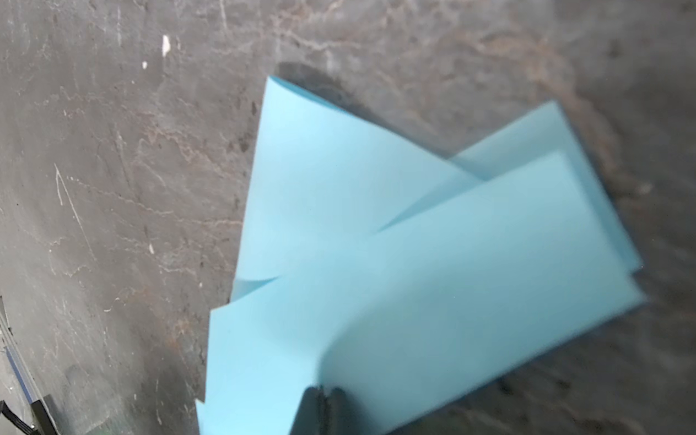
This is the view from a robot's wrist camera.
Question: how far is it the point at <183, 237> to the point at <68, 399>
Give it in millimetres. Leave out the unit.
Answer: 325

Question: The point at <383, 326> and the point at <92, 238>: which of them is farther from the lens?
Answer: point at <92, 238>

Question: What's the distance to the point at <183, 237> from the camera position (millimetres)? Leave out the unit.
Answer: 131

